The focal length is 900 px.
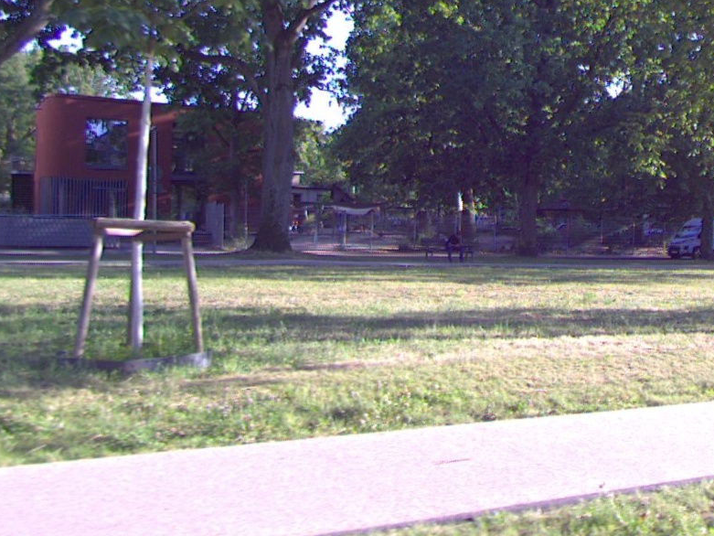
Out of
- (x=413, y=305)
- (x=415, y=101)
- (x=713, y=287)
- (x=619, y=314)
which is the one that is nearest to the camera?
(x=619, y=314)

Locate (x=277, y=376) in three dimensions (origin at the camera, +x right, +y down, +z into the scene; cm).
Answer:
(-56, 77, 697)

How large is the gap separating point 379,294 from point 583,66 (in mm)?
17598

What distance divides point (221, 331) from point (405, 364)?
2.32 metres

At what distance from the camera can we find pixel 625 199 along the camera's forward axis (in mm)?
58546

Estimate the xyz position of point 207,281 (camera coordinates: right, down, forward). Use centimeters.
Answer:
(-243, 20, 1591)

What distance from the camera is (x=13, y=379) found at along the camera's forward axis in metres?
6.81

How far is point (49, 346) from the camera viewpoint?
7740 mm

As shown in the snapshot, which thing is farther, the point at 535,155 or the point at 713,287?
the point at 535,155

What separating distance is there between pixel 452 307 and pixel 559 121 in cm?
2051

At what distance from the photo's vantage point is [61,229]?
4383cm

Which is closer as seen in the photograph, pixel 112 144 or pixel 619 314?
pixel 619 314

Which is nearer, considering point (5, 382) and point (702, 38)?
point (5, 382)

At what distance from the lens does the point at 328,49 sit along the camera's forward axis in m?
33.1

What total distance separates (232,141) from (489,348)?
47294 mm

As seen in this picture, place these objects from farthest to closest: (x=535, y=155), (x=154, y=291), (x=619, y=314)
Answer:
(x=535, y=155), (x=154, y=291), (x=619, y=314)

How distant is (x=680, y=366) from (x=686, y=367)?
0.22 feet

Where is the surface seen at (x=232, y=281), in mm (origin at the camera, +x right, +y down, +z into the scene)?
(-1969, 195, 15415)

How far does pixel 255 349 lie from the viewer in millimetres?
7938

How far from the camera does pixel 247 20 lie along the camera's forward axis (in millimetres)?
8207

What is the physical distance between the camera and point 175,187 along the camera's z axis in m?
59.1

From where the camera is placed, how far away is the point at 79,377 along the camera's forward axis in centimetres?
689

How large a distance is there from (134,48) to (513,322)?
5141mm
